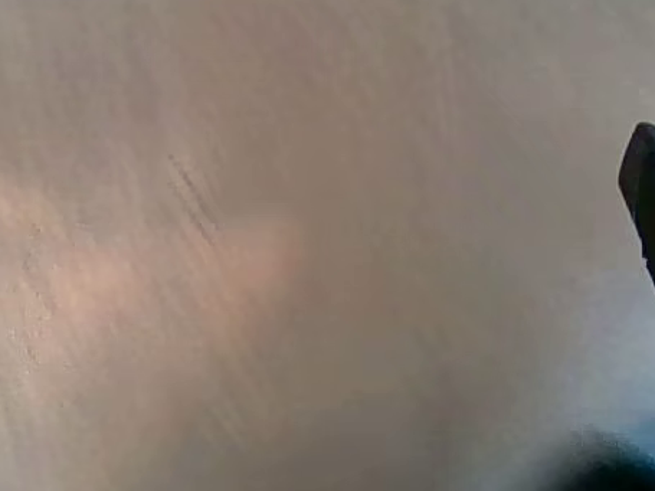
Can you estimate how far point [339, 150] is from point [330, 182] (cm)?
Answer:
1.3
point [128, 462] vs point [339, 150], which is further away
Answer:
point [128, 462]
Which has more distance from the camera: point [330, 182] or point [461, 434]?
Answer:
point [461, 434]
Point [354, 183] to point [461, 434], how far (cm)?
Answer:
20.1
